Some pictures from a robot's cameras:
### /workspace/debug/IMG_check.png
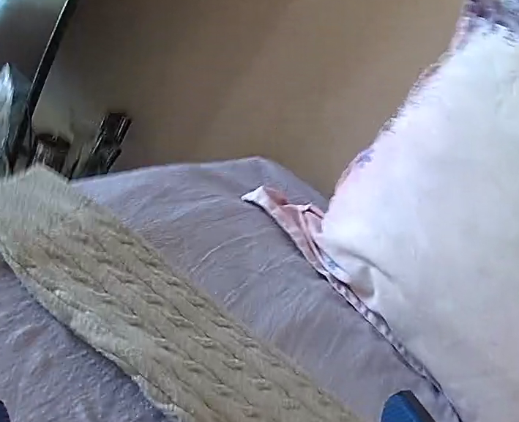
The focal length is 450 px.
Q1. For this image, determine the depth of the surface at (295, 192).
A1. Estimated at 45.3 cm.

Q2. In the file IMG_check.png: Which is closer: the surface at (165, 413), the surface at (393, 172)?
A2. The surface at (165, 413), it seems.

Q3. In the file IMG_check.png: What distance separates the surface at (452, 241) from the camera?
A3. Depth: 29.3 cm.

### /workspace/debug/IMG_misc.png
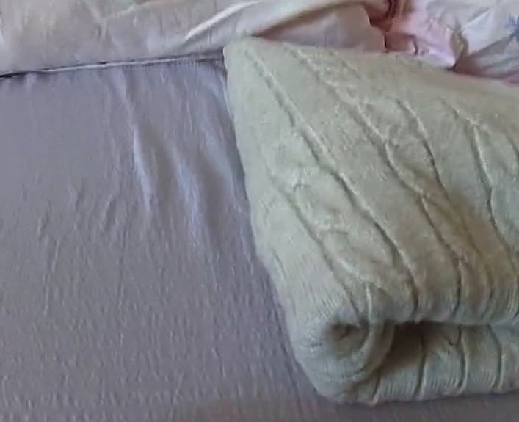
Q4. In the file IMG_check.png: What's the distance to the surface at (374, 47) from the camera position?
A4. About 48.9 cm from the camera.

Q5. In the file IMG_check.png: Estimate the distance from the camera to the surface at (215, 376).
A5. The surface at (215, 376) sits about 20.9 cm away.

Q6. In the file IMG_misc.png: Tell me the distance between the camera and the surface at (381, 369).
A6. It's roughly 11.5 cm from the lens.

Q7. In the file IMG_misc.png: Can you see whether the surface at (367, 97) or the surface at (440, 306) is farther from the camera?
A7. The surface at (367, 97) is farther.

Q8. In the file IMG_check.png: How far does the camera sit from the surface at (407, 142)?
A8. Around 34.5 cm.

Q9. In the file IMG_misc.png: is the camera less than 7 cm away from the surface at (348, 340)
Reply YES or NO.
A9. NO

